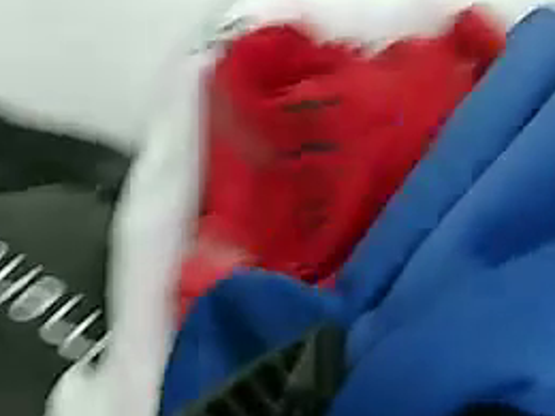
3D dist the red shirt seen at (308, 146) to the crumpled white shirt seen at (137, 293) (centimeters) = 7.1
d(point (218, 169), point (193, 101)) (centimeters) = 3.4
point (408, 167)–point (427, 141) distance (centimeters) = 1.0
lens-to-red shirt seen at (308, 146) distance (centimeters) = 28.7
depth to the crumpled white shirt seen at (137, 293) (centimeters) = 30.6
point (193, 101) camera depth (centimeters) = 32.5
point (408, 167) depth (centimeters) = 27.4
